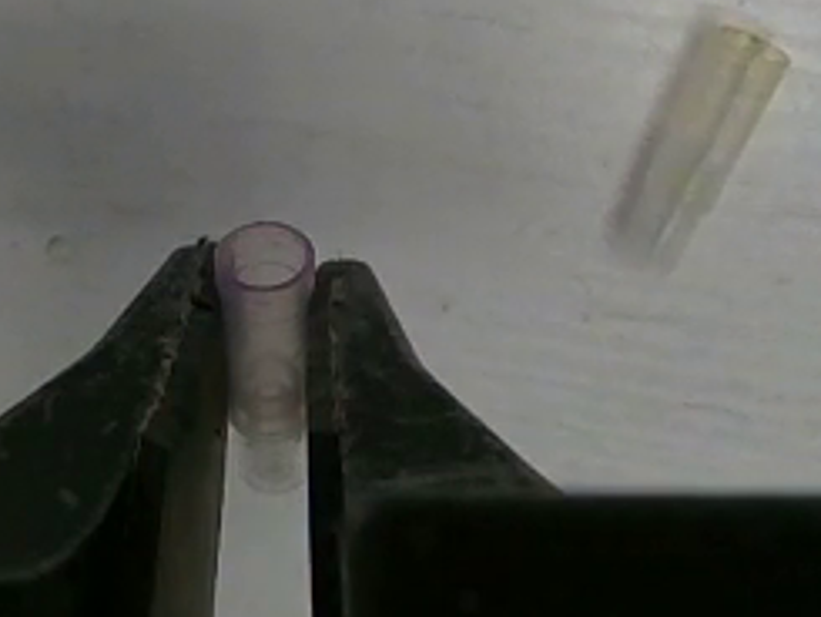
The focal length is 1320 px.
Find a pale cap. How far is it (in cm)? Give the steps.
Position in the image: (702, 129)
Endpoints: (624, 256), (751, 27)
Apparent span = sqrt((751 - 624)^2 + (256 - 27)^2) = 262 px
Real span ≈ 3.6 cm
Depth = focal length * real span / apparent span = 1320 * 3.6 / 262 = 18.1 cm
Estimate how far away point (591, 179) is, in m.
0.178
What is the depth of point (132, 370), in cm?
10.7
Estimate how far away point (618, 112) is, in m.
0.173
